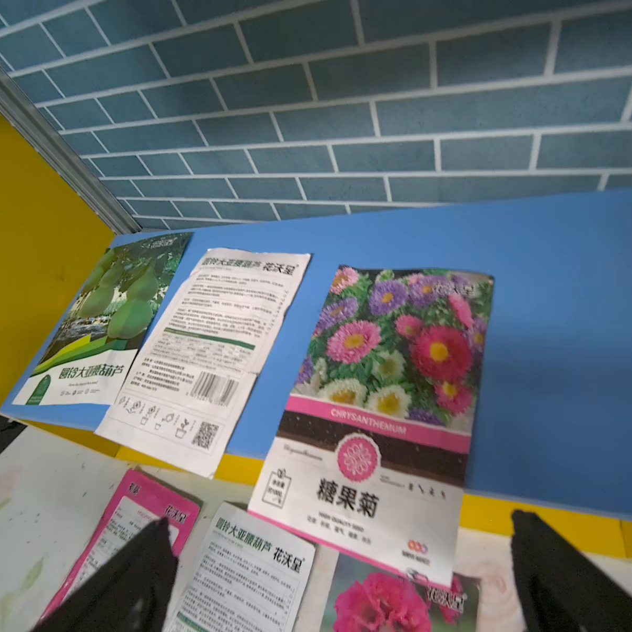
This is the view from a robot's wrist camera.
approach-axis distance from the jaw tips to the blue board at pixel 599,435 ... 7.4cm
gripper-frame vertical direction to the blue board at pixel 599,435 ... down
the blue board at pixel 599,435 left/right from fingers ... right 13.1cm
